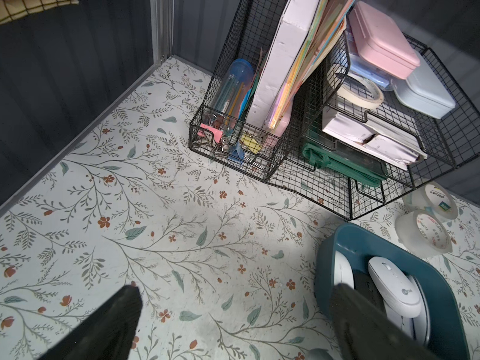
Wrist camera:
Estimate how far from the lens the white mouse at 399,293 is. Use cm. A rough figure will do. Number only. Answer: 35
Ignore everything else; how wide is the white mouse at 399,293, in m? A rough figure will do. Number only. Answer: 0.06
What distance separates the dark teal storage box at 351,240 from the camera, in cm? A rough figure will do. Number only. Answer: 40
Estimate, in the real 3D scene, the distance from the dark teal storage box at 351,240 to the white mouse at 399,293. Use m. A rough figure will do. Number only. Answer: 0.10
